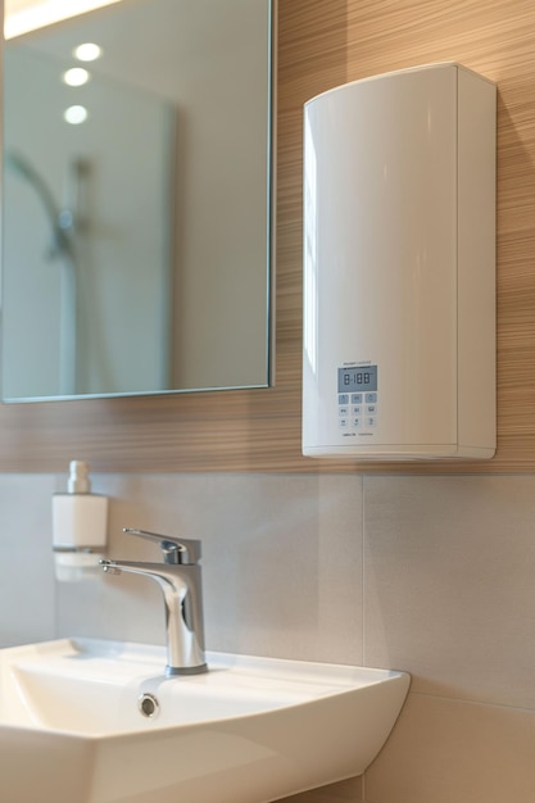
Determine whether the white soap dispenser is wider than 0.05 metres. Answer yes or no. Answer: yes
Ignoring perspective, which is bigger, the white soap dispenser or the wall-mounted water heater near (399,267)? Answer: the wall-mounted water heater
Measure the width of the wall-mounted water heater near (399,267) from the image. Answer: 0.21 metres
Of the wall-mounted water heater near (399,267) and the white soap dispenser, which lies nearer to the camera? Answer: the wall-mounted water heater
